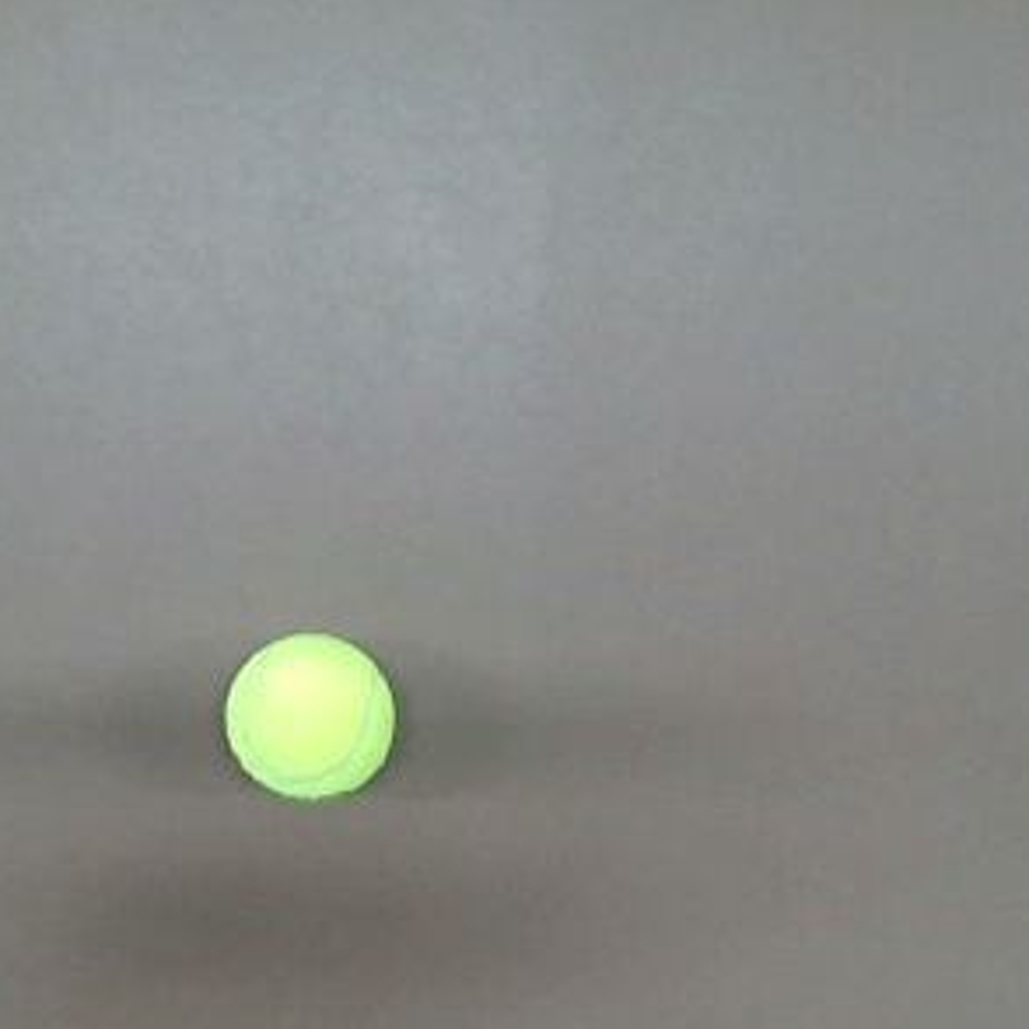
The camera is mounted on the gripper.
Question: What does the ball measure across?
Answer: 62 mm

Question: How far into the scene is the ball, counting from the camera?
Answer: 492 mm

